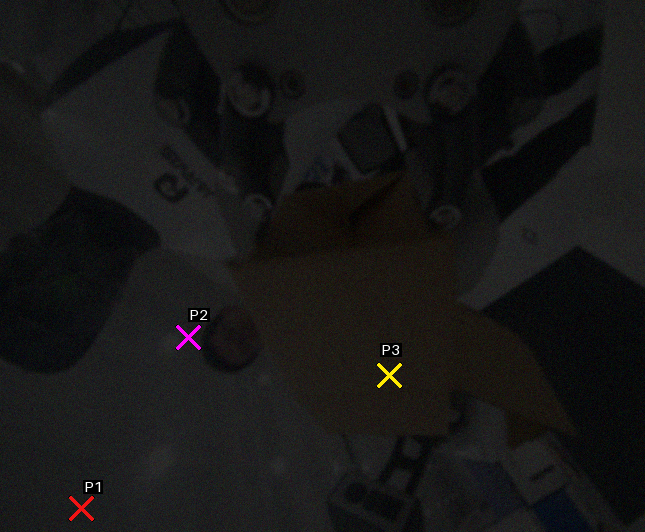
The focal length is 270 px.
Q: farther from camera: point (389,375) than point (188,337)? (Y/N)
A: N
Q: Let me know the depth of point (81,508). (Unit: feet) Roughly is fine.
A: 7 ft
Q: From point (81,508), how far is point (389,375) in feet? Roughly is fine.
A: 12 ft
